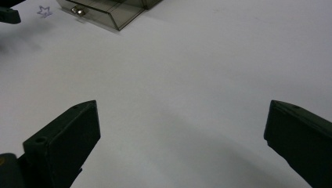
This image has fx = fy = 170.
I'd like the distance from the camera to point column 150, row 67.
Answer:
201 mm
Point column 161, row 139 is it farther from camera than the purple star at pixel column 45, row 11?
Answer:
No
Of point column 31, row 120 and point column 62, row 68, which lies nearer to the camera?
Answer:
Point column 31, row 120
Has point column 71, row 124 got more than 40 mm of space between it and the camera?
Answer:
Yes
